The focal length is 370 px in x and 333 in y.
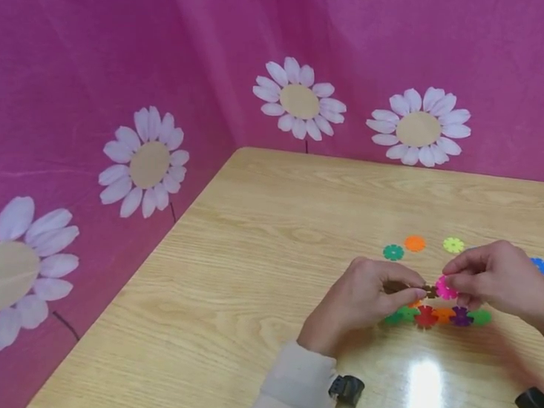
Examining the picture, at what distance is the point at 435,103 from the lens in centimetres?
58.3

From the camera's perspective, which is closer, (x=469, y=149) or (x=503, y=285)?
(x=503, y=285)

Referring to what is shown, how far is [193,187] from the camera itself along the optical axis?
2.359 ft

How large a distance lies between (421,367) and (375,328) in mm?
75

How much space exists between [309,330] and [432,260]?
0.246 m

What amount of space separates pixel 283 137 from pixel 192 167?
201 millimetres

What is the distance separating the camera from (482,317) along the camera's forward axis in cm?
45.1

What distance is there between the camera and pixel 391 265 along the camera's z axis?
42.1cm

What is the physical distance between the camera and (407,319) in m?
0.481

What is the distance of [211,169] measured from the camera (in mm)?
765

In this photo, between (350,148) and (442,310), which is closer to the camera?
(442,310)

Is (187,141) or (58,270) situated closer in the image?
(58,270)

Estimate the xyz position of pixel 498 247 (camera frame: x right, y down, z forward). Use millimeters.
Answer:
(238, 52, 361)

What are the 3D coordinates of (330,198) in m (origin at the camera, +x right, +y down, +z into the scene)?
(0.108, -0.012, 0.684)

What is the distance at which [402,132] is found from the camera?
0.641m

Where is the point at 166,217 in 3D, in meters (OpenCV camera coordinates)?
(-0.171, 0.024, 0.665)

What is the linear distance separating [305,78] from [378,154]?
21.8 cm

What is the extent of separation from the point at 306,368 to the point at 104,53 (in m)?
0.441

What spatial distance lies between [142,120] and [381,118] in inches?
14.94

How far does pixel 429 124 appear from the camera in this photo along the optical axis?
2.007ft

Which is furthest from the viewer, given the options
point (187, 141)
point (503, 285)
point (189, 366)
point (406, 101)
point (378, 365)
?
point (187, 141)

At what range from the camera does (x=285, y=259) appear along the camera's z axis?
601 mm

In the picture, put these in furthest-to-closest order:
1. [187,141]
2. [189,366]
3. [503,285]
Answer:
[187,141] → [189,366] → [503,285]
